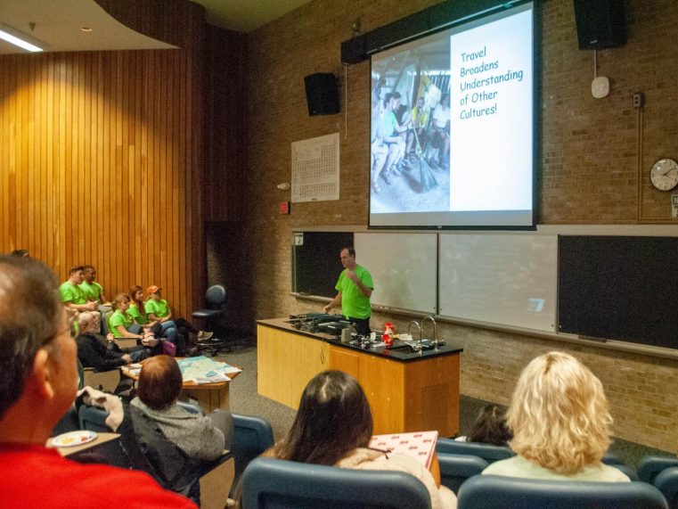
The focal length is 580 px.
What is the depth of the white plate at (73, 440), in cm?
251.4
